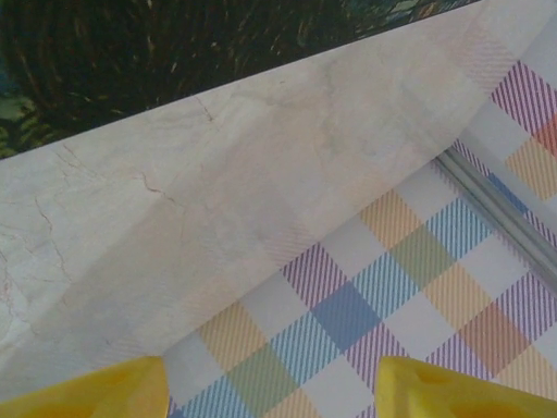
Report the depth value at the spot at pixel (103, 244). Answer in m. 0.253 m
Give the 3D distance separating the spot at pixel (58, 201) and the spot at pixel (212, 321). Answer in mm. 565 mm
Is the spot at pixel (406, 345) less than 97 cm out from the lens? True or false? True
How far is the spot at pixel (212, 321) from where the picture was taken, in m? 0.723 m
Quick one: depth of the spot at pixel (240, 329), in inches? 28.3 in
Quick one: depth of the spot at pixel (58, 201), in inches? 7.6 in
